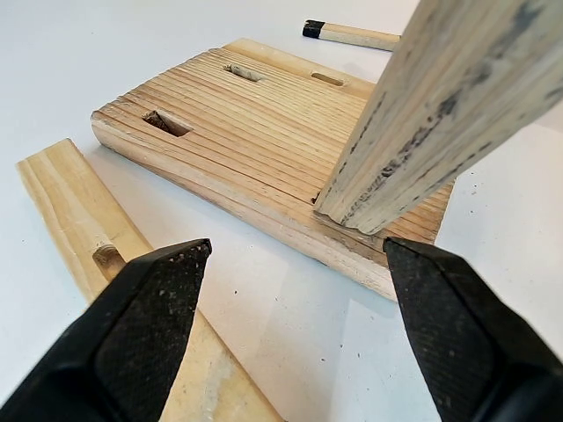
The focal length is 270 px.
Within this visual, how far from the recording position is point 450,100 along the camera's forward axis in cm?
6.6

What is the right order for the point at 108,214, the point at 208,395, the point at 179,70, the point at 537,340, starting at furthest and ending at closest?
the point at 179,70 → the point at 108,214 → the point at 208,395 → the point at 537,340

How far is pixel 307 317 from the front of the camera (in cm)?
13.4

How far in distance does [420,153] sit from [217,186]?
10.5 centimetres

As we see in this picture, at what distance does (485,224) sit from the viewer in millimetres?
185

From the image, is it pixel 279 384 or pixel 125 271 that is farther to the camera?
pixel 279 384

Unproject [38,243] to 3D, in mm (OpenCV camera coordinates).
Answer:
(-141, 9, 149)

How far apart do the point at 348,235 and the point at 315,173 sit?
4.5cm

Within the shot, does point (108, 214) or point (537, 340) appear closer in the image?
point (537, 340)

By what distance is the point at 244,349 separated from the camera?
12.2 centimetres

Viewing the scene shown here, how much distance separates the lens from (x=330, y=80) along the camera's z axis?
232 mm

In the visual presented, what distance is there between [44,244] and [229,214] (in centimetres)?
10.3

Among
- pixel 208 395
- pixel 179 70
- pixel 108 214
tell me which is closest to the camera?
pixel 208 395

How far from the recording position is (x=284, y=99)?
0.657 ft

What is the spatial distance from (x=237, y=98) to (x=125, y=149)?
0.278ft

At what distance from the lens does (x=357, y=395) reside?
0.117 m

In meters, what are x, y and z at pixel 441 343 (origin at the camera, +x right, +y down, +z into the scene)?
(0.036, 0.027, 0.063)

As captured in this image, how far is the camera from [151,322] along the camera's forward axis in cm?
6.4

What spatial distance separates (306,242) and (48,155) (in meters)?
0.158

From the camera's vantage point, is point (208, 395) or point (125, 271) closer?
point (125, 271)

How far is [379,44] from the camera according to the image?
303 millimetres

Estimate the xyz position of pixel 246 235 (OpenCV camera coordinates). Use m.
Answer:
(-0.025, 0.005, 0.156)

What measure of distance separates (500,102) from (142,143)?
0.170 m
